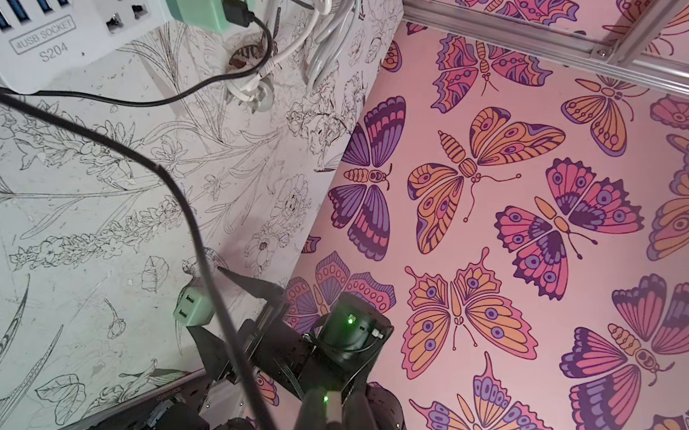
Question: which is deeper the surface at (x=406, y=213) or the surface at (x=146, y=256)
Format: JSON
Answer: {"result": "surface at (x=406, y=213)"}

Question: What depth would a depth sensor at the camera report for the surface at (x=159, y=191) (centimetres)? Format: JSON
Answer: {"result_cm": 33.4}

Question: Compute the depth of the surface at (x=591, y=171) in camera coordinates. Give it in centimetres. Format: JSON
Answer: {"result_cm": 64.7}

